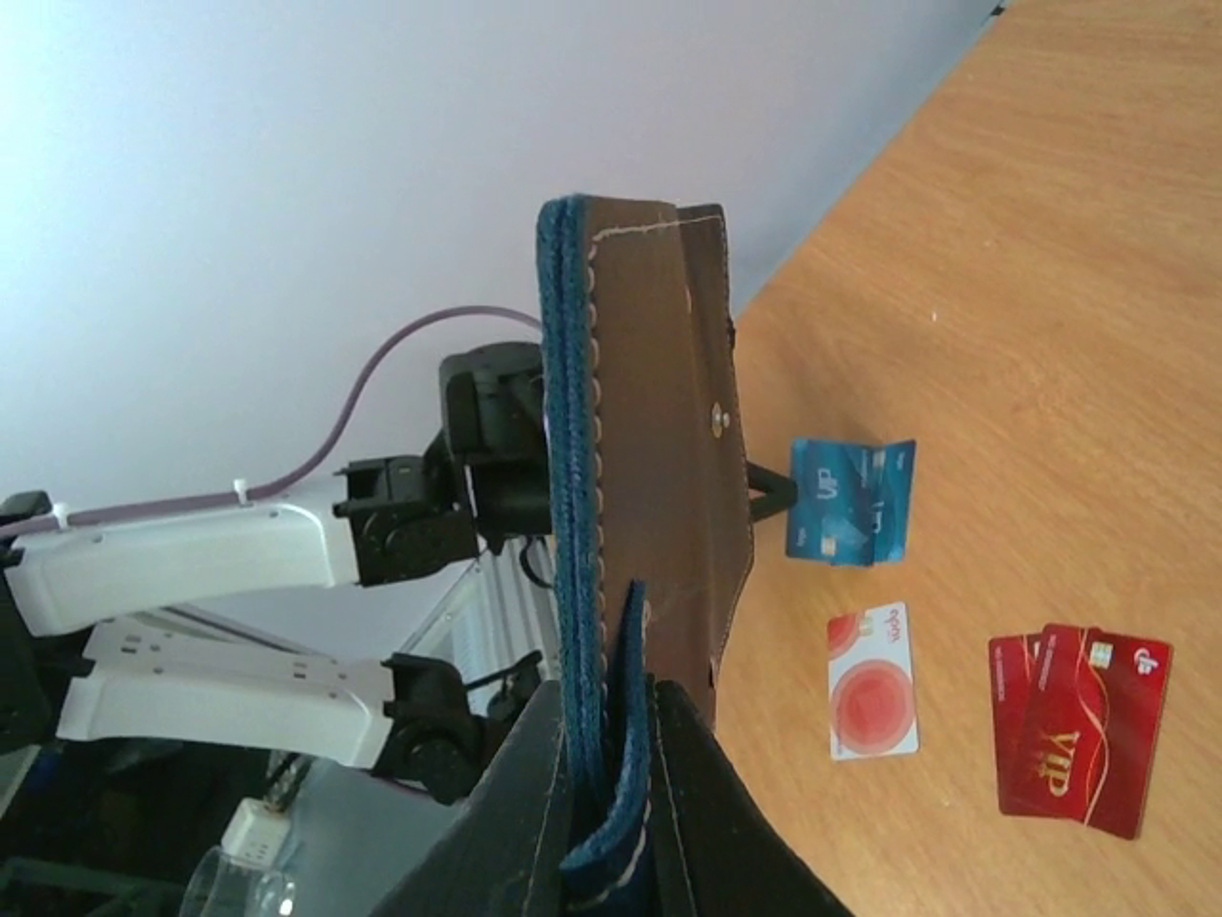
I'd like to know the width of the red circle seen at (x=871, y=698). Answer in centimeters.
4.7
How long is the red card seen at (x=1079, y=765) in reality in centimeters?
8.4
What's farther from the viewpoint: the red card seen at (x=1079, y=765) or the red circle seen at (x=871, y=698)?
red circle
